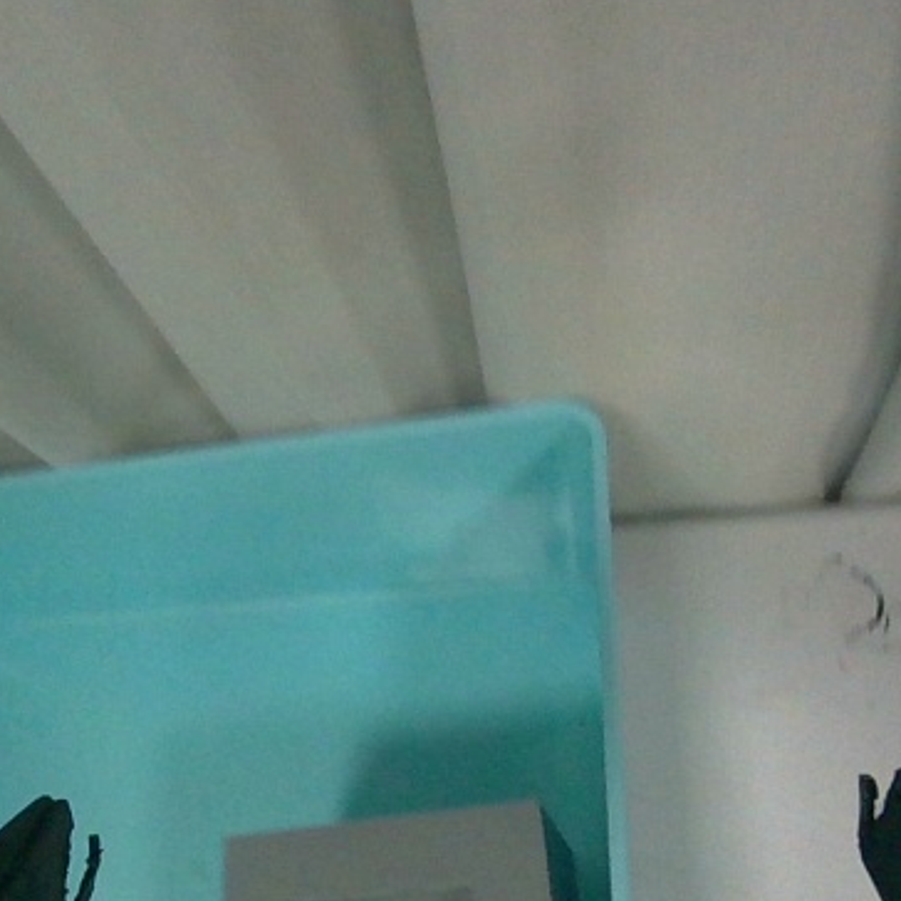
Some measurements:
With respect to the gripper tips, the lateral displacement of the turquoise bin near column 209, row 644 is 0.067 m to the left.
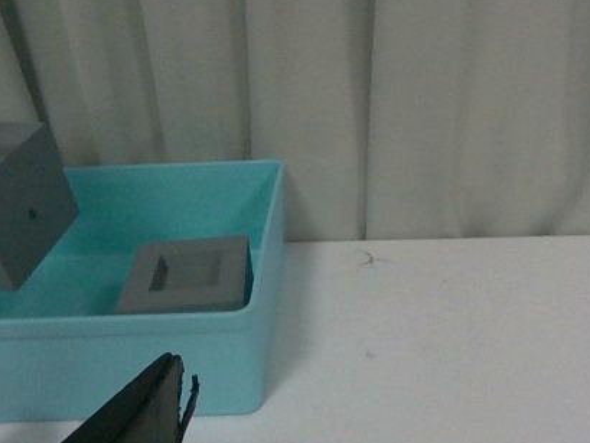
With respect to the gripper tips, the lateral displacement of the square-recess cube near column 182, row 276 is 0.138 m to the left.
